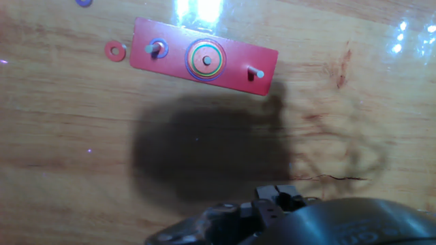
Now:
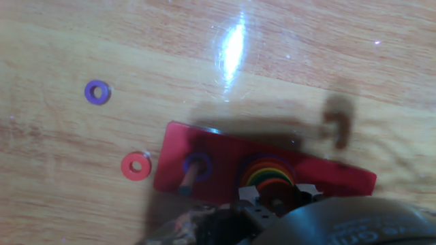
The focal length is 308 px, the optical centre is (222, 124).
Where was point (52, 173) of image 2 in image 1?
[56, 59]
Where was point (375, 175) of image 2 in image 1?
[277, 52]
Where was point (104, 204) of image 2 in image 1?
[95, 80]
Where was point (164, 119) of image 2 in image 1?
[132, 16]
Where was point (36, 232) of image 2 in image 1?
[48, 102]
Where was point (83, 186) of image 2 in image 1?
[79, 67]
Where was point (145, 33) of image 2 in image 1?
out of view
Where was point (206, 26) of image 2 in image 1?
out of view
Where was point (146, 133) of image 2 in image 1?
[120, 27]
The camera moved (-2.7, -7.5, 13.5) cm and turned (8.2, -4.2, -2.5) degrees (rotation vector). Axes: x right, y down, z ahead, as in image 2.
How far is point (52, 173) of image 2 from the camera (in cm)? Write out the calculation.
Match in image 1: (56, 59)
Lens distortion: small
Without the rotation = (56, 59) rotated by (-8.2, 4.2, 2.5) degrees = (89, 99)
Disparity in y = 99 - 173 = -74 px
Pixels from centre = 99 - 124 = -25 px
Depth = (focal length × move down - pixels from centre × move ahead) / disparity = (308 × (-7.5) - (-25) × 13.5) / (-74) = (-2310 - (-337.5)) / (-74) = -1972.5 / (-74) = 26.7 cm
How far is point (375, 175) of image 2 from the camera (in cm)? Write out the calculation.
Match in image 1: (277, 52)
Lens distortion: small
Without the rotation = (277, 52) rotated by (-8.2, 4.2, 2.5) degrees = (301, 99)
Disparity in y = 99 - 175 = -76 px
Pixels from centre = 99 - 124 = -25 px
Depth = (focal length × move down - pixels from centre × move ahead) / disparity = (308 × (-7.5) - (-25) × 13.5) / (-76) = (-2310 - (-337.5)) / (-76) = -1972.5 / (-76) = 26.0 cm
